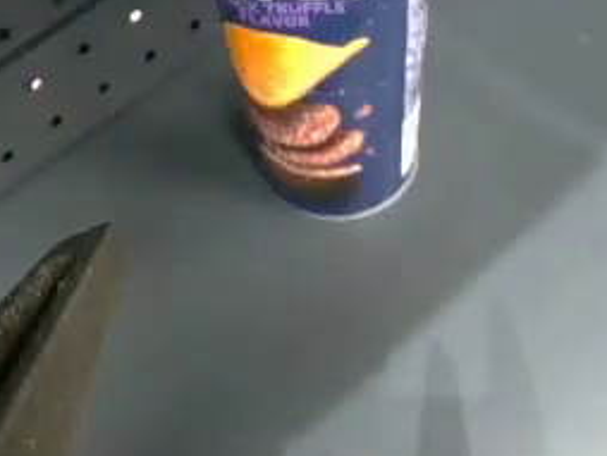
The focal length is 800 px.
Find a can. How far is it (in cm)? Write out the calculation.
Pixel: (316, 25)
Edge pixels: (225, 38), (424, 38)
Size in the image = 424 − 225 = 199 px
True size ≈ 5.5 cm
Distance from the camera = focal length × true size ÷ size in the image = 800 × 5.5 ÷ 199 = 22.1 cm
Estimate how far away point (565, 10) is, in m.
0.35
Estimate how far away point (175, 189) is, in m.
0.31
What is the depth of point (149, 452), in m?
0.27
